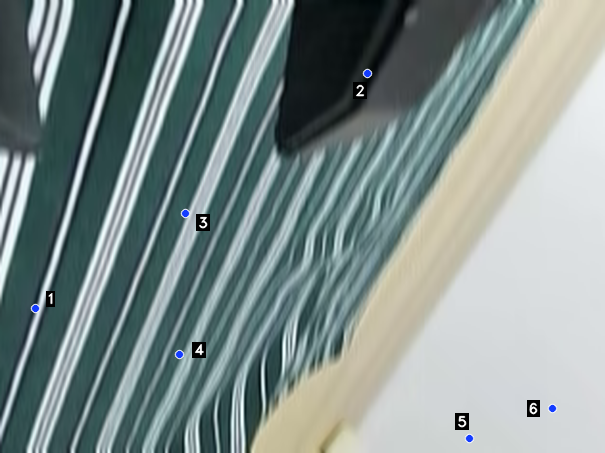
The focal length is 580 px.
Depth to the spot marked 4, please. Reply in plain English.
The camera is 25.3 cm from the spot marked 4.
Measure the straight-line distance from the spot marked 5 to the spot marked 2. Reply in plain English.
I get 77.5 cm.
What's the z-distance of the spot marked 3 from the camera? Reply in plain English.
That's 19.7 cm.
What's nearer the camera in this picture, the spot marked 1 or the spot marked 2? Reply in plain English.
The spot marked 2 is the nearer one.
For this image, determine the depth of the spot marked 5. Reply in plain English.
77.3 cm, roughly.
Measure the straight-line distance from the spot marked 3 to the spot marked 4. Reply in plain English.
About 8.4 cm, straight-line.
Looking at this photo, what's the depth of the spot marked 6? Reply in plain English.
73.1 cm.
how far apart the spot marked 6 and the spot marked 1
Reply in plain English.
Best guess: 69.4 cm.
